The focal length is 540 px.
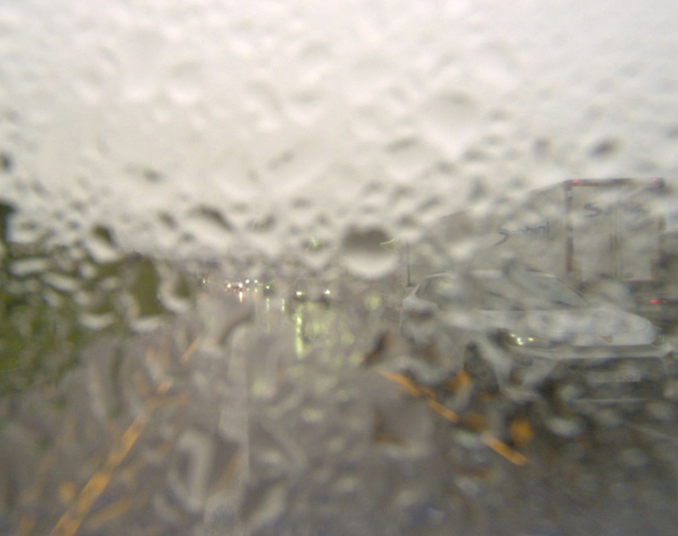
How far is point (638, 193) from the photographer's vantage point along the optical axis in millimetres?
14298

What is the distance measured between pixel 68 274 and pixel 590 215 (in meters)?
64.5

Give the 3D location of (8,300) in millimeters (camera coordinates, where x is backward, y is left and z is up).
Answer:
(-32942, 22371, -2165)

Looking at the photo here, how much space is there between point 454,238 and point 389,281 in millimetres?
26562

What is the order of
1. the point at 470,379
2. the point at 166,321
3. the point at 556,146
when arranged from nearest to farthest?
the point at 470,379 → the point at 556,146 → the point at 166,321

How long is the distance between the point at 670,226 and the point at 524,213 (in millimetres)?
4118

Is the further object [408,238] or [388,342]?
[408,238]

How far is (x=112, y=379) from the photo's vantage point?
8.56m

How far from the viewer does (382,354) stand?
1104cm

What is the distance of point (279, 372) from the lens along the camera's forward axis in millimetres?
9380

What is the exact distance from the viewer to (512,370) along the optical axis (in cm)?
645

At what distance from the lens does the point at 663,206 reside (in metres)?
14.6

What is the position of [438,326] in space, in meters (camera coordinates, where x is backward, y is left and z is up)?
(-7.72, -1.27, -0.82)

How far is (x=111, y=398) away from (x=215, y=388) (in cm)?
156

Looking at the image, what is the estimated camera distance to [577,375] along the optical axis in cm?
630

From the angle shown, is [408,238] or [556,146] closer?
[556,146]

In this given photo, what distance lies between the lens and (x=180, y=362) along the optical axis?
10433 millimetres

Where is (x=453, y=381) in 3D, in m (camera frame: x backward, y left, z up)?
(-7.13, -1.36, -1.44)

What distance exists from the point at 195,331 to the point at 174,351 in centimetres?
469

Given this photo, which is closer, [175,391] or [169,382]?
[175,391]

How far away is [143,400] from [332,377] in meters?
3.17

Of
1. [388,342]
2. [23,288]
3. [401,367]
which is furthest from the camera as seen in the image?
[23,288]

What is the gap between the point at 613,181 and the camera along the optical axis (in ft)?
47.0
